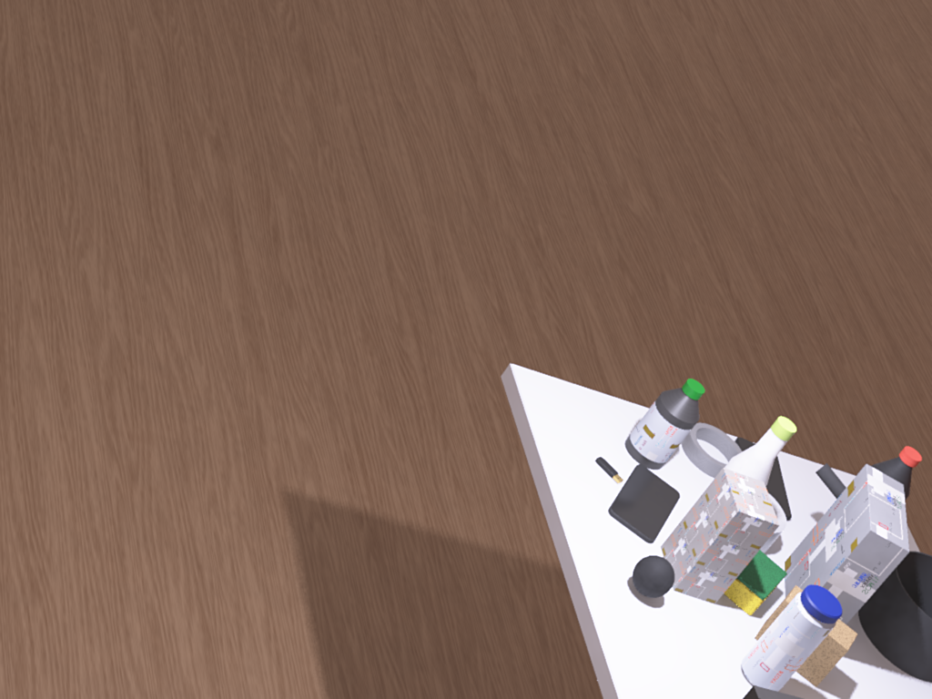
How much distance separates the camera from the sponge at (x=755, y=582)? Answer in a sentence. The scene depth at the sponge at (x=755, y=582) is 336 cm.
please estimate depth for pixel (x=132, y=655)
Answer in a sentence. As far as I can tell, pixel (x=132, y=655) is 368 cm from the camera.
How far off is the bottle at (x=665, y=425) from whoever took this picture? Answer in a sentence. The distance from the camera to the bottle at (x=665, y=425) comes out to 348 cm.
